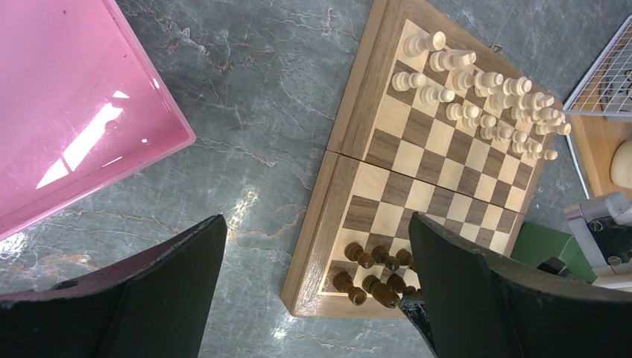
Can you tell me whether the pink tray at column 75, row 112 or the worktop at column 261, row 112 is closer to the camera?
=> The pink tray is nearer.
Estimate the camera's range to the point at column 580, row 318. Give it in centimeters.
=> 5.3 cm.
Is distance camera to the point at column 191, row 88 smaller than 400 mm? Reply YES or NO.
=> YES
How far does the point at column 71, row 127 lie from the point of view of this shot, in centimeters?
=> About 19.3 cm from the camera.
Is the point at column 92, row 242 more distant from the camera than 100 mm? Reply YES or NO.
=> YES
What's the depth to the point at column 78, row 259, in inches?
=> Its depth is about 8.3 in.
